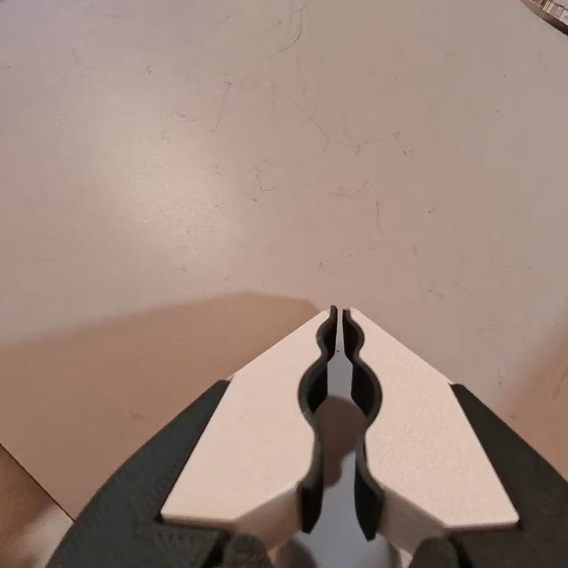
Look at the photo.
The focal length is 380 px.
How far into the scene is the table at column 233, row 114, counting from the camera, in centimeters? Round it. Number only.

22

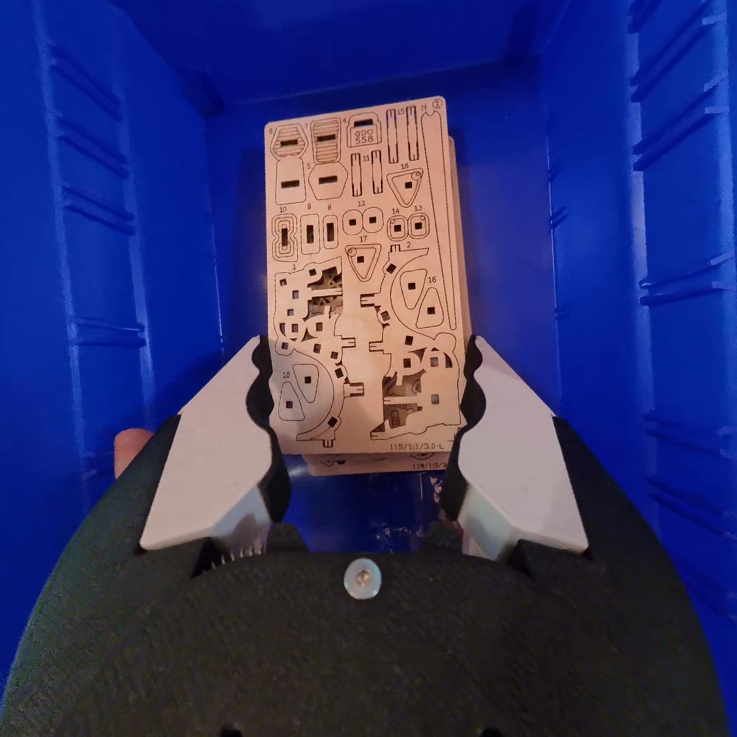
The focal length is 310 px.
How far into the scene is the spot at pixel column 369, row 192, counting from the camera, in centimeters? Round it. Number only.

14

